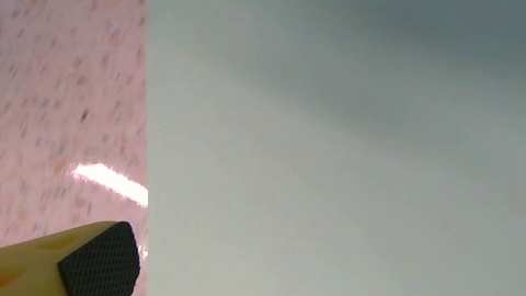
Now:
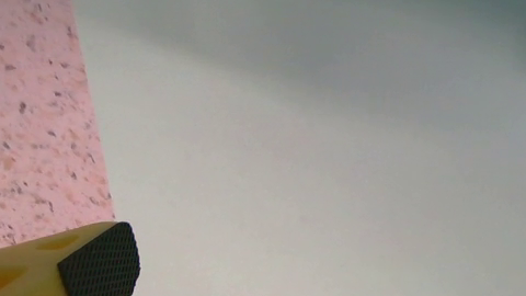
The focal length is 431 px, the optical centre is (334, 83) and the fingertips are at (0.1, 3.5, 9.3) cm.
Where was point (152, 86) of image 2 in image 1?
[200, 99]
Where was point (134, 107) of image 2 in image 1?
[181, 117]
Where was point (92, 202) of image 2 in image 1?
[128, 203]
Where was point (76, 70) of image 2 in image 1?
[138, 84]
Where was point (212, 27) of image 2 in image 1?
[256, 56]
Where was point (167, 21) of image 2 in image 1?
[221, 48]
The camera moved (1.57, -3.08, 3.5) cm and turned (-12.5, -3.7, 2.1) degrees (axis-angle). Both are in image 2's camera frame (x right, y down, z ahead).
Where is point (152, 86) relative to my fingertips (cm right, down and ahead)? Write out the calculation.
Match in image 1: (200, 99)
Lens distortion: small
With the camera's turn undone = (200, 99) rotated by (12.5, 3.7, -2.1) degrees = (227, 9)
Parallax in y = 9 − 86 = -77 px
Pixels from centre = 9 − 83 = -74 px
Depth = (focal length × move down − pixels from centre × move ahead) ÷ parallax = (431 × (-3.08) − (-74) × 3.5) ÷ (-77) = (-1327.48 − (-259)) ÷ (-77) = -1068.48 ÷ (-77) = 13.9 cm
Right of the camera = (x − centre x) × depth ÷ focal length = (152 − 334) × 13.9 ÷ 431 = -5.9 cm
Down from the camera = (y − centre y) × depth ÷ focal length = (86 − 83) × 13.9 ÷ 431 = 0.1 cm
Offset = (right, down, depth) − fingertips = (-5.9, 0.1, 13.9) − (0.1, 3.5, 9.3) = (-6.0, -3.4, 4.6) cm
Would closing now pinch that exact spot? no
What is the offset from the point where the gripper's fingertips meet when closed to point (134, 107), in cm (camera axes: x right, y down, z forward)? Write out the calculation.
Match in image 1: (181, 117)
Lens distortion: small
With the camera's turn undone = (181, 117) rotated by (12.5, 3.7, -2.1) degrees = (211, 28)
Parallax in y = 28 − 107 = -79 px
Pixels from centre = 28 − 83 = -55 px
Depth = (focal length × move down − pixels from centre × move ahead) ÷ parallax = (431 × (-3.08) − (-55) × 3.5) ÷ (-79) = (-1327.48 − (-192.5)) ÷ (-79) = -1134.98 ÷ (-79) = 14.4 cm
Right of the camera = (x − centre x) × depth ÷ focal length = (134 − 334) × 14.4 ÷ 431 = -6.7 cm
Down from the camera = (y − centre y) × depth ÷ focal length = (107 − 83) × 14.4 ÷ 431 = 0.8 cm
Offset = (right, down, depth) − fingertips = (-6.7, 0.8, 14.4) − (0.1, 3.5, 9.3) = (-6.8, -2.7, 5.1) cm
Would closing now pinch that exact spot? no
